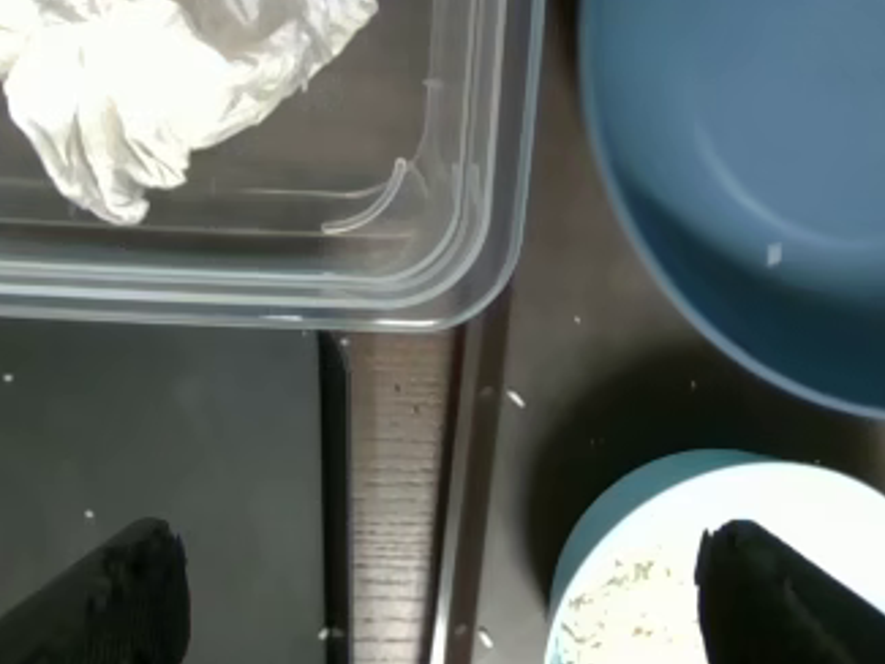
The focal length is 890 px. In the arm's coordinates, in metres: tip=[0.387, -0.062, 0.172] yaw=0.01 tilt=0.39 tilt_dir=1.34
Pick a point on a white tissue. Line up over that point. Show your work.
White tissue: pixel (145, 66)
Where the gripper would land: (382, 317)
Offset right in the picture ≈ -0.056 m
Offset up in the picture ≈ 0.067 m
Picture right, in the arm's axes = (cos(yaw), sin(yaw)) = (cos(0.01), sin(0.01)) = (1.000, 0.010)
Picture up, in the arm's axes = (-sin(yaw), cos(yaw)) = (-0.010, 1.000)
Move = offset right * picture right + offset up * picture up = -0.056 * (1.000, 0.010) + 0.067 * (-0.010, 1.000) = (-0.057, 0.066) m
New position = tip + move = (0.387, -0.062) + (-0.057, 0.066) = (0.330, 0.004) m
Distance to move = sqrt((-0.057)^2 + 0.066^2) = 0.087 m
Lined up before the move (within 0.02 m)? 0.087 >= 0.02, so no
